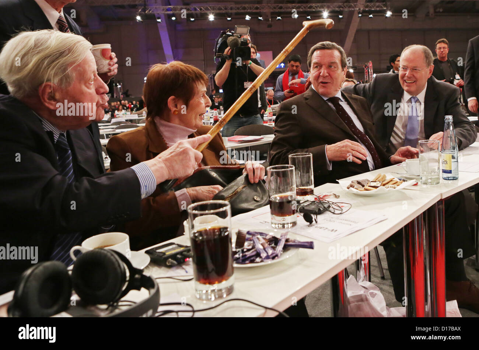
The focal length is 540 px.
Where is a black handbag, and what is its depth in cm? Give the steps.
Pixel: (230, 186)
Edge pixels: (190, 175), (268, 199)
Span in the image = sqrt((268 - 190)**2 + (199 - 175)**2) = 82 px
True span ~ 23.0 cm
Distance from the camera = focal length * true span / span in the image = 540 * 23.0 / 82 = 151.5 cm
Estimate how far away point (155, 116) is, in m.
1.757
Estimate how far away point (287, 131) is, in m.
2.080
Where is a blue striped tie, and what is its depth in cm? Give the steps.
Pixel: (70, 174)
Edge pixels: (62, 132), (67, 265)
Span in the image = sqrt((67 - 62)**2 + (265 - 132)**2) = 133 px
True span ~ 32.7 cm
Distance from the camera = focal length * true span / span in the image = 540 * 32.7 / 133 = 132.8 cm
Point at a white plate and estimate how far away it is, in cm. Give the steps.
Pixel: (376, 191)
Edge pixels: (342, 188), (416, 182)
Span in the image = sqrt((416 - 342)**2 + (188 - 182)**2) = 74 px
True span ~ 20.4 cm
Distance from the camera = focal length * true span / span in the image = 540 * 20.4 / 74 = 148.9 cm
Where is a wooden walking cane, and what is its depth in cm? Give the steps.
Pixel: (258, 83)
Edge pixels: (162, 186), (322, 18)
Span in the image = sqrt((322 - 162)**2 + (186 - 18)**2) = 232 px
True span ~ 68.9 cm
Distance from the camera = focal length * true span / span in the image = 540 * 68.9 / 232 = 160.4 cm
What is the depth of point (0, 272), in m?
1.206
